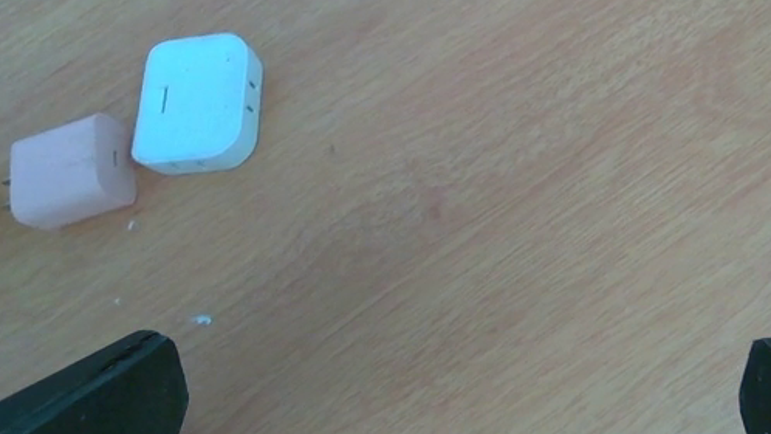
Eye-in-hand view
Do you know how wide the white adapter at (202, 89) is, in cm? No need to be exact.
6cm

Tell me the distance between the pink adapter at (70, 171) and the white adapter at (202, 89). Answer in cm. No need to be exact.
7cm

